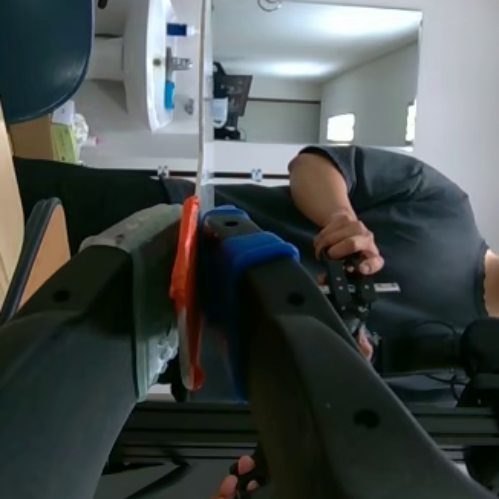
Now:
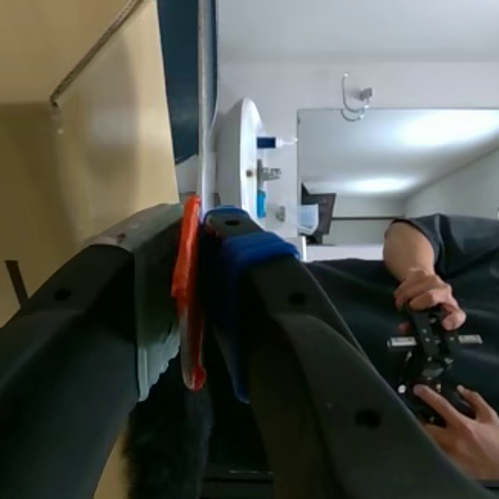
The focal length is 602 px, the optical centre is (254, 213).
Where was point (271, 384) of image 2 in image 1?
on the gripper
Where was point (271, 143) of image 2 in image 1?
[182, 30]
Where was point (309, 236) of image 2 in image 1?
[220, 129]
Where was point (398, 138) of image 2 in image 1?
[317, 27]
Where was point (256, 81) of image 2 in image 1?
out of view
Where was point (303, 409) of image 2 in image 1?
on the gripper
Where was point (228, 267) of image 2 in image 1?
on the gripper
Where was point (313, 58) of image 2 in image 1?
out of view
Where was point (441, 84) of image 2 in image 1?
out of view
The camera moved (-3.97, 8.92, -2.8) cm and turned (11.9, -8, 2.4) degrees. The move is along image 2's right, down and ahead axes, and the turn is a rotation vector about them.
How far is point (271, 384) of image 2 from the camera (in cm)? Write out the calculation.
Same point in image 1: it moves with the camera, so can't triangulate
Estimated depth ≈ 8.8 cm
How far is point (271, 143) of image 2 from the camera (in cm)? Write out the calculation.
Same point in image 1: (182, 30)
Lens distortion: small
With the camera's turn undone = (182, 30) rotated by (-11.9, 8, -2.4) degrees = (263, 162)
Disparity in y = 162 − 143 = 19 px
Pixels from centre = 162 − 213 = -51 px
Depth = (focal length × move down − pixels from centre × move ahead) / disparity = (602 × 8.92 − (-51) × (-2.8)) / 19 = (5369.84 − 142.8) / 19 = 5227.04 / 19 = 275.1 cm
